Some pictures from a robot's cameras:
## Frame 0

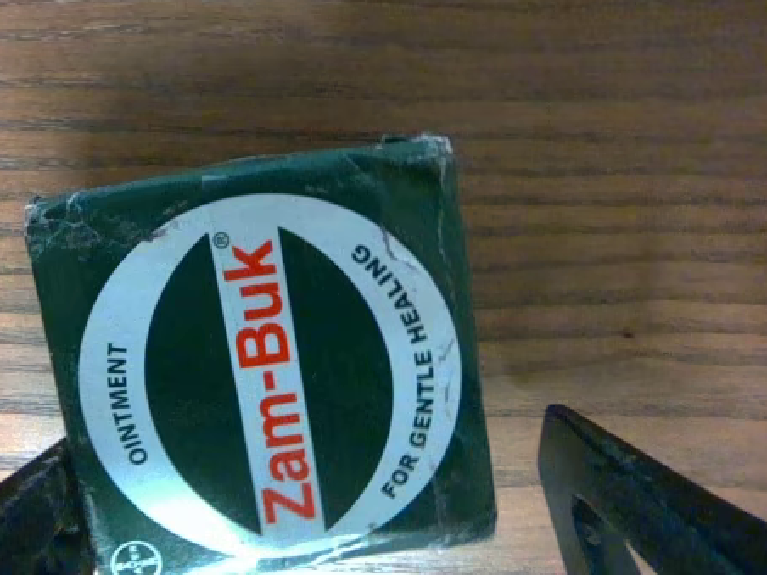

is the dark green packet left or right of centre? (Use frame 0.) Left.
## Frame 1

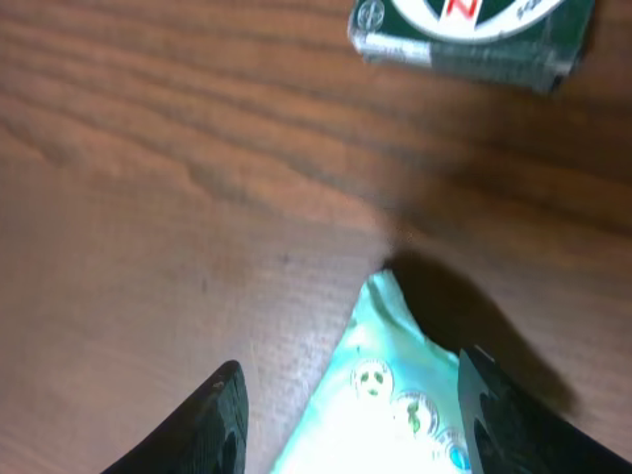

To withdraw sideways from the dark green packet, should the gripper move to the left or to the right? Left.
